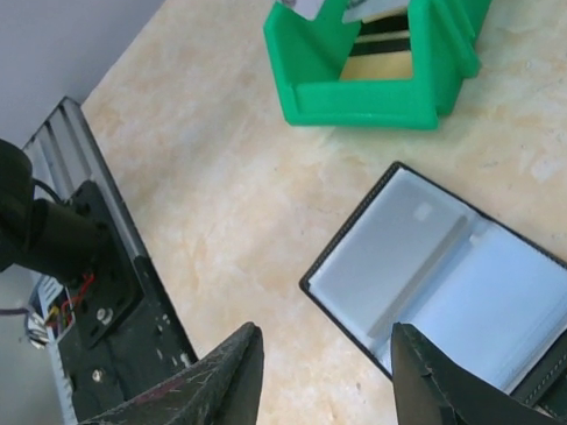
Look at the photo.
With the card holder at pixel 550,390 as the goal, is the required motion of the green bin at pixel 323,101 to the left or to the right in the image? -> right
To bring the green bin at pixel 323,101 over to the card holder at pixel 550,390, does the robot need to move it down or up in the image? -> down
